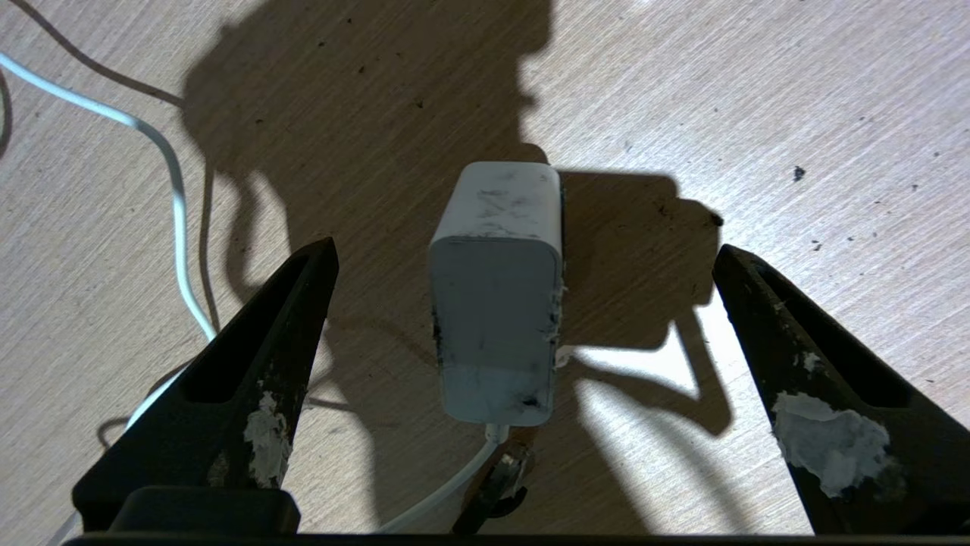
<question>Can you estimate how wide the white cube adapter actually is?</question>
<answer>2.7 centimetres.</answer>
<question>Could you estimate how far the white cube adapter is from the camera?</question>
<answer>10.0 centimetres.</answer>
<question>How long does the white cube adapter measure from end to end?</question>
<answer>6.4 centimetres.</answer>
